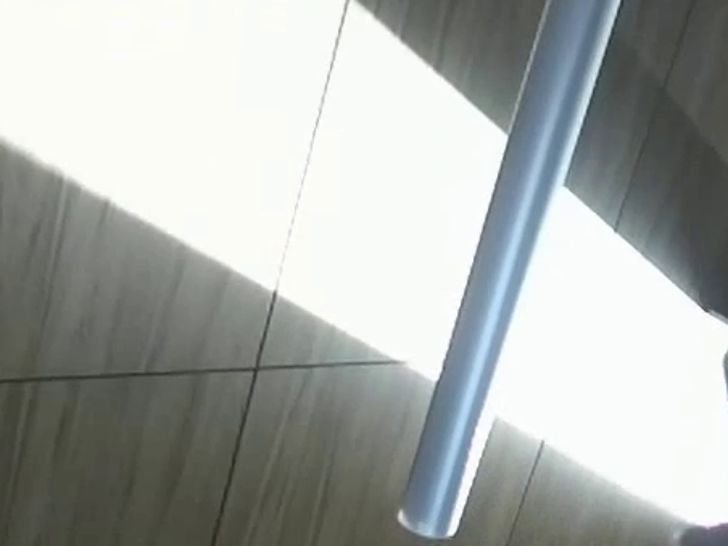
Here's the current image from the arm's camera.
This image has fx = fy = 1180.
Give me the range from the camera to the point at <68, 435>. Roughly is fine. 2.6 m
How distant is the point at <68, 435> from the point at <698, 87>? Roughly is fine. 2.1 m
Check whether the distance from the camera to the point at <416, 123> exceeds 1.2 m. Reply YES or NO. YES
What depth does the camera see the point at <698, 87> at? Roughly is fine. 3.5 m
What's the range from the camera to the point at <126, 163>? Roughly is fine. 2.3 m
